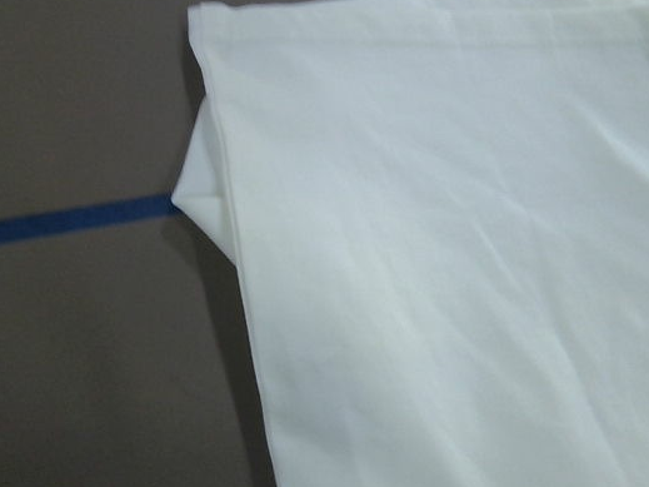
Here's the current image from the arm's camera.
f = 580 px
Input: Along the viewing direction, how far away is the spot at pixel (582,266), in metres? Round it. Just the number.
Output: 0.25
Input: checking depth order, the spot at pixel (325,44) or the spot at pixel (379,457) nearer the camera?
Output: spot at pixel (379,457)
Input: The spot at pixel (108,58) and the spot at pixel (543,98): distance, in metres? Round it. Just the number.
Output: 0.20
